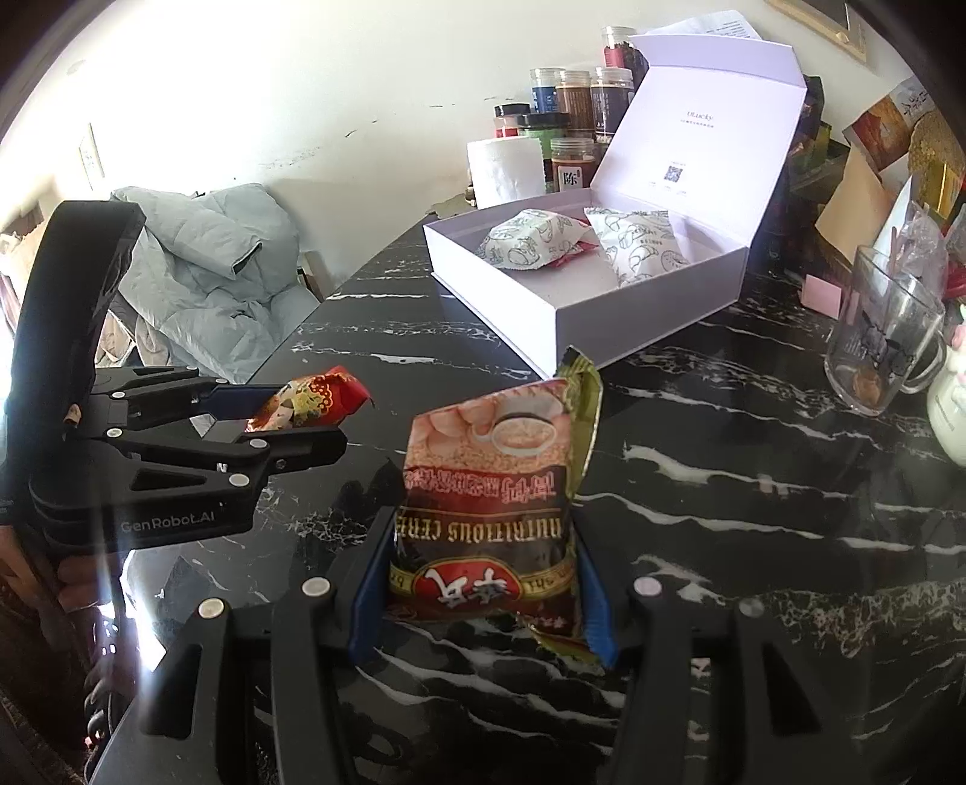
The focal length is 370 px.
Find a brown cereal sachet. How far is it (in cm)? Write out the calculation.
Location: (494, 467)
Endpoints: (404, 479), (573, 494)
Size in the image = sqrt((573 - 404)^2 + (494 - 479)^2) = 170 px
Real size ≈ 4.6 cm
Depth = focal length * real size / size in the image = 370 * 4.6 / 170 = 10.0 cm
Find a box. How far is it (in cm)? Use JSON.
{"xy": [699, 148], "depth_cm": 25.6}
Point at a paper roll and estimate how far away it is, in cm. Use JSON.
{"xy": [505, 167], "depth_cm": 34.6}
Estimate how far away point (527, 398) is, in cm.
11.3
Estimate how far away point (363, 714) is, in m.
0.119
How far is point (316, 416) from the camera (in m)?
0.163
